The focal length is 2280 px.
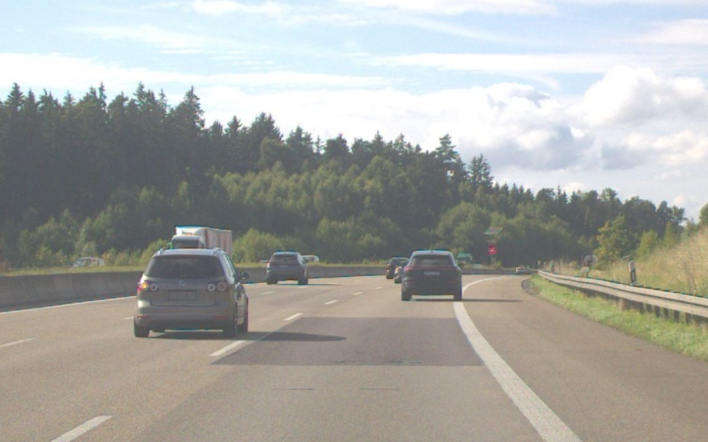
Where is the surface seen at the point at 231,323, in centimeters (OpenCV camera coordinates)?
(-199, 166, 3715)

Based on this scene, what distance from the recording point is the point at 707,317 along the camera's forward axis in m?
41.1

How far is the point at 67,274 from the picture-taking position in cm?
6910

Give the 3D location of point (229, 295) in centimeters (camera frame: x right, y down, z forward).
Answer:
(-206, 122, 3753)

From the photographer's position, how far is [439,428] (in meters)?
19.5

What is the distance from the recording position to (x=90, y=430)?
19.1m

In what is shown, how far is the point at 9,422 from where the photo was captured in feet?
65.2

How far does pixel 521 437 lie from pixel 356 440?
4.62 feet

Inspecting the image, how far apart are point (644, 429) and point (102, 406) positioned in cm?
545

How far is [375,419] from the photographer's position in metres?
20.4

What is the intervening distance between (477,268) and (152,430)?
52.7 m

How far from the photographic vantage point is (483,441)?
60.5ft

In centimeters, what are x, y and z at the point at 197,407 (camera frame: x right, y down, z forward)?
(-151, 178, 2196)

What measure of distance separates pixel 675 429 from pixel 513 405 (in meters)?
3.11

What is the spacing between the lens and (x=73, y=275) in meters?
70.2

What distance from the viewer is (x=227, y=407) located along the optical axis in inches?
864
